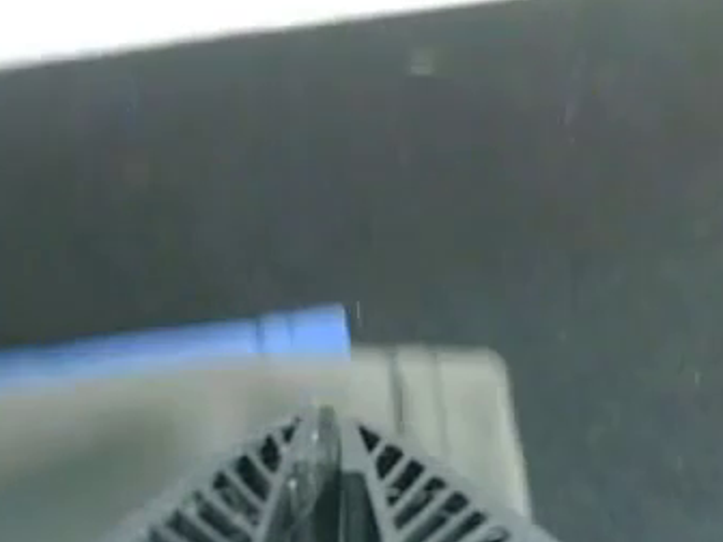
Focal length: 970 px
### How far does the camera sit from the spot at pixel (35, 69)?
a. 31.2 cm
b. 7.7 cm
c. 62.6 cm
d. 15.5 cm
a

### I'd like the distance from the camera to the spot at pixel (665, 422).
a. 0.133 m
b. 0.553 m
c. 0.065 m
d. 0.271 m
d

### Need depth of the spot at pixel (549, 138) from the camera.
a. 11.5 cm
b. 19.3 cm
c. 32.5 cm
c

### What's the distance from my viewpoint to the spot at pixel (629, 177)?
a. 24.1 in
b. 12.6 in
b

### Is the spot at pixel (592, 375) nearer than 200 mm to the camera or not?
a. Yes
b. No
b

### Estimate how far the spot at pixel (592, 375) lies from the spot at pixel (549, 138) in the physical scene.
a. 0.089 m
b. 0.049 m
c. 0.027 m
a

